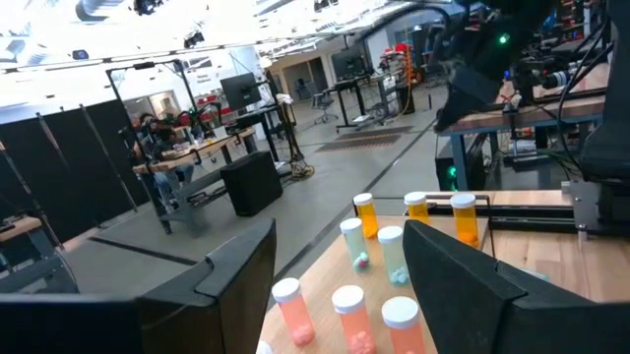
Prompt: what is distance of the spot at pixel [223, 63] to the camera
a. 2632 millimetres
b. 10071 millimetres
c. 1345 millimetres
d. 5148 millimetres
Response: d

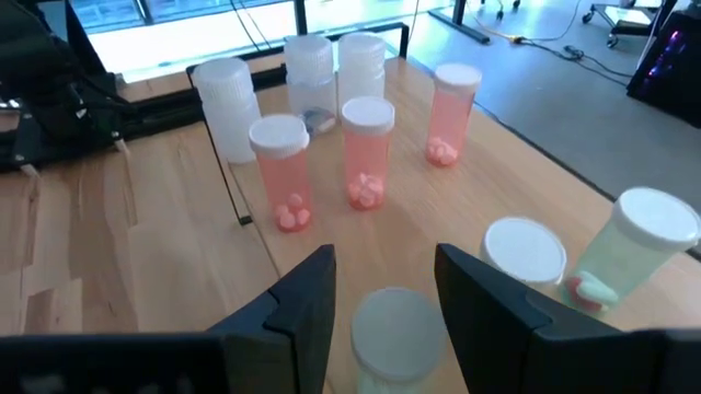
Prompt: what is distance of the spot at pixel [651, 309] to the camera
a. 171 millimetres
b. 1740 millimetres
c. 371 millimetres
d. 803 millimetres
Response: a

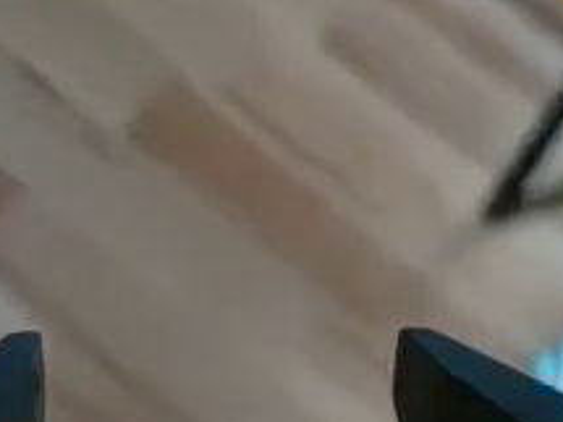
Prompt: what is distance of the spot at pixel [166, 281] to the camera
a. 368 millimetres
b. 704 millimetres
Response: a

